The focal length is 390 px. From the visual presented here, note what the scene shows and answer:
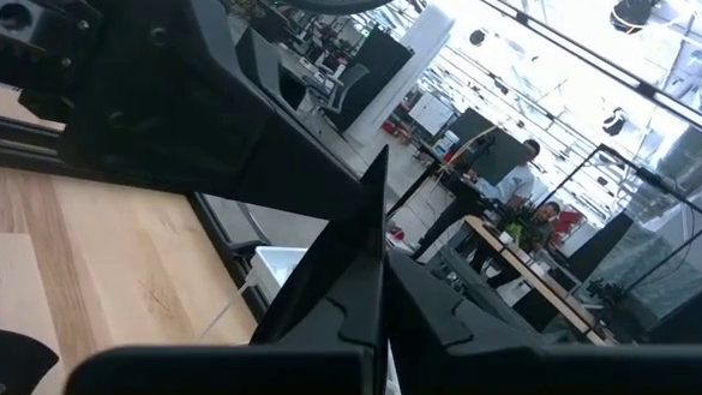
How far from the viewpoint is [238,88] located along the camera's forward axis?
0.352 ft

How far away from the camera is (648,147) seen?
3.439 m

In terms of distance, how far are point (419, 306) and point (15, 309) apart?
382 mm

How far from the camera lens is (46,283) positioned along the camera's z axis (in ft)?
1.134

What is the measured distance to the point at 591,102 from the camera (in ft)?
11.963

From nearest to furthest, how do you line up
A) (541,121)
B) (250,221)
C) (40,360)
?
1. (40,360)
2. (250,221)
3. (541,121)

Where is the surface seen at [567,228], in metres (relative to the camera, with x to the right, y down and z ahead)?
(1.765, 0.256, 3.194)

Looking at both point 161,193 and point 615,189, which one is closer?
point 161,193

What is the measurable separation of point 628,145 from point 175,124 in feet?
13.944

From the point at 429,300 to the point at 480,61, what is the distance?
4409mm

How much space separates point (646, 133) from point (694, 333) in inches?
68.39

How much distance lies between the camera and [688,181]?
3273mm

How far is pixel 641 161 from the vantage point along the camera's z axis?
11.275 feet

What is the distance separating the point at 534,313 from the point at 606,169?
1.984 meters

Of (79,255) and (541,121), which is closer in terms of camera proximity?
(79,255)

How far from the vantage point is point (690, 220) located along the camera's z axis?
3168 millimetres

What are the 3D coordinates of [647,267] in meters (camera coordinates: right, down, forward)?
(2.240, 0.527, 2.948)

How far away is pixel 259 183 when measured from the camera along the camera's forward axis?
118 mm

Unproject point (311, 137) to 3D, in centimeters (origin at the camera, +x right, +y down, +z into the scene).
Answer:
(-1.2, -1.8, 11.6)

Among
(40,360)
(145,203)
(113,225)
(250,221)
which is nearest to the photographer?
(40,360)

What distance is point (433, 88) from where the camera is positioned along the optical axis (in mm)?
4090

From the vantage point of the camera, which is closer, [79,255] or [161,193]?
[79,255]

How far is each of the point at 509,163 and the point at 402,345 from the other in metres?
3.003
